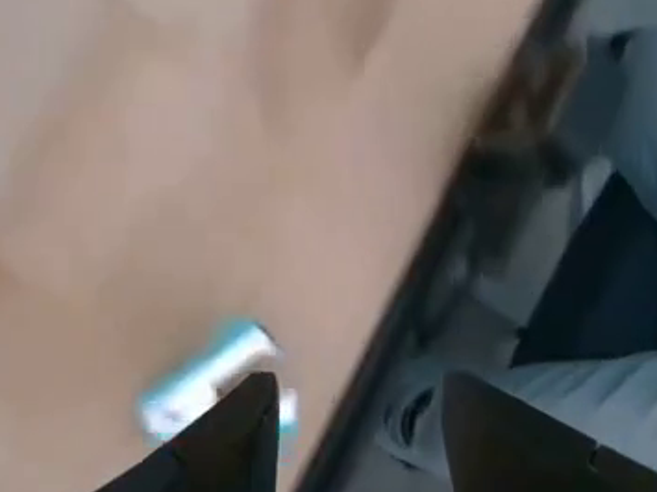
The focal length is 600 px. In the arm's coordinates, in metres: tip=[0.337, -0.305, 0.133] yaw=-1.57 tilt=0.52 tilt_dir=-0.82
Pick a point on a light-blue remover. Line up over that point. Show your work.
Light-blue remover: at (215, 376)
Going straight down, the gripper lands at: (204, 345)
Offset right in the image ≈ 0.003 m
Offset up in the image ≈ -0.011 m
Image right, in the arm's axes = (cos(yaw), sin(yaw)) = (cos(-1.57), sin(-1.57)) = (0.001, -1.000)
Image up, in the arm's axes = (-sin(yaw), cos(yaw)) = (1.000, 0.001)
Move = offset right * image right + offset up * image up = 0.003 * (0.001, -1.000) + (-0.011) * (1.000, 0.001) = (-0.011, -0.003) m
New position = tip + move = (0.337, -0.305) + (-0.011, -0.003) = (0.326, -0.308) m
Length of the move = sqrt((-0.011)^2 + (-0.003)^2) = 0.011 m
Already lined up (within 0.02 m)? 0.011 < 0.02, so yes
